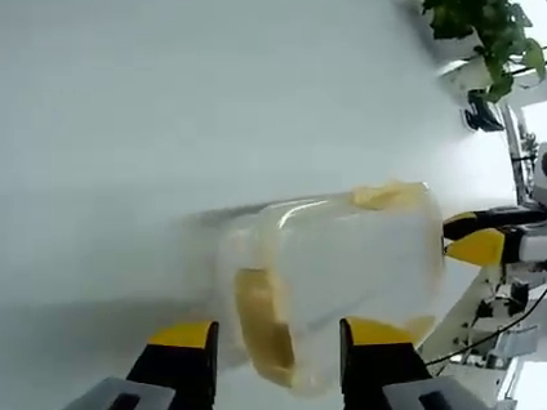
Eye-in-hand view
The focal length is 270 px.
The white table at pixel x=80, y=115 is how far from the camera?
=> 133 mm.
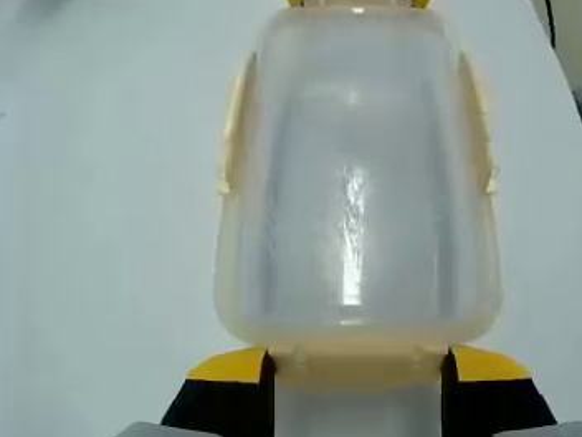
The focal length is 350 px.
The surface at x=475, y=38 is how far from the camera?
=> 237 mm.
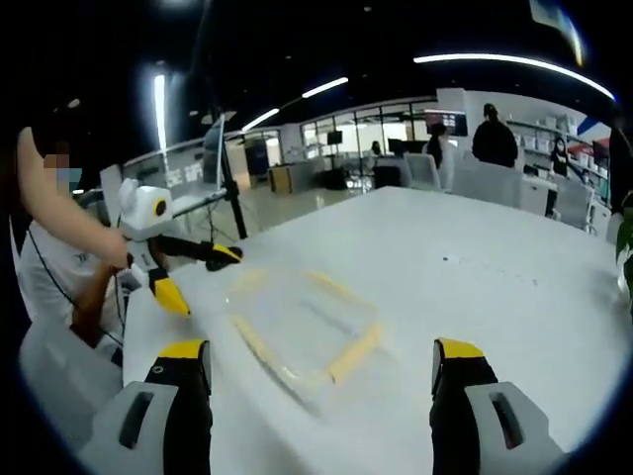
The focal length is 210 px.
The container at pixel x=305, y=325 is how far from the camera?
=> 278 mm.
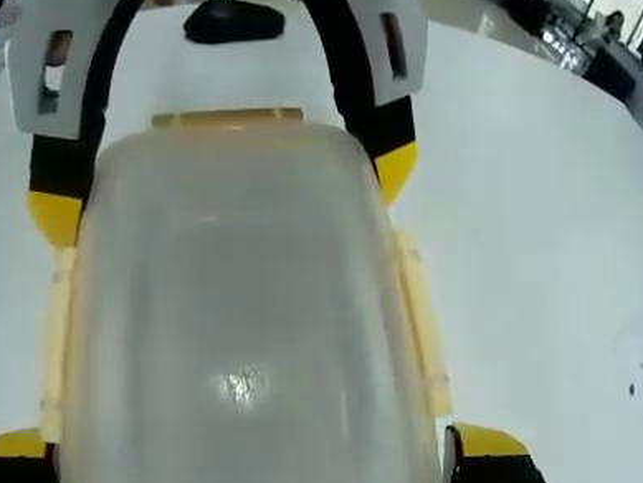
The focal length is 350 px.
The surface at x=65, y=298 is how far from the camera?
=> 87 mm.
